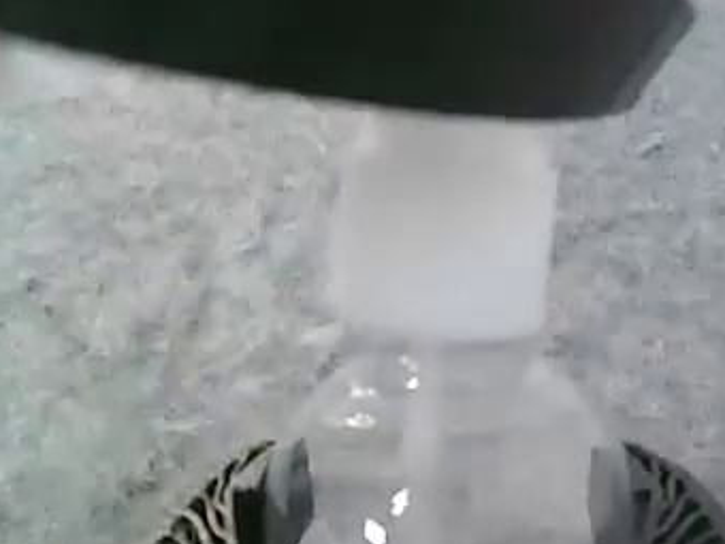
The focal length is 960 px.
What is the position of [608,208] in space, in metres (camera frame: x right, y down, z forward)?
(0.083, -0.022, 0.320)

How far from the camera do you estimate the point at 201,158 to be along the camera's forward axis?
337mm

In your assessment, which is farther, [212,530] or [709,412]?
[709,412]

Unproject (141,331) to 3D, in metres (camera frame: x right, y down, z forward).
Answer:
(-0.064, 0.018, 0.294)

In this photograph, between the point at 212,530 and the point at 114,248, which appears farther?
the point at 114,248

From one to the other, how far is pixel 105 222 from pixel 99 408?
0.068 metres

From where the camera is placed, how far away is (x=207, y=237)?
0.314 meters

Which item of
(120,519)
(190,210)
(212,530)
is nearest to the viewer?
(212,530)

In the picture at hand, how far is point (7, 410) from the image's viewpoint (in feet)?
0.922

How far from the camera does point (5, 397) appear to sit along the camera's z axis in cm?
28.3

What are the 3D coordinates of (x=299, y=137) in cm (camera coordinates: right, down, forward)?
(-2.2, -4.7, 34.3)

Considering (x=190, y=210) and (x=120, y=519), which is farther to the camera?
(x=190, y=210)

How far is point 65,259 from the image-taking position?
31.3 cm

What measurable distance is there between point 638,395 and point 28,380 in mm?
173

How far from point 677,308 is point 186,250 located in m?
0.154

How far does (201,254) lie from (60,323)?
4.5 cm

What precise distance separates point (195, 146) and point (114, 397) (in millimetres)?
100

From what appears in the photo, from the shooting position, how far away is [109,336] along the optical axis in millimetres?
294

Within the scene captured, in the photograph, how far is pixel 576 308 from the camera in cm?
29.8

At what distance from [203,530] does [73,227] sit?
0.767ft

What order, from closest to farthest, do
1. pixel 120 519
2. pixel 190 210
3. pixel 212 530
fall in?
1. pixel 212 530
2. pixel 120 519
3. pixel 190 210

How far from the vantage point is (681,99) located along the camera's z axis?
14.02 inches

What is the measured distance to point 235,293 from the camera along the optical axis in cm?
30.1
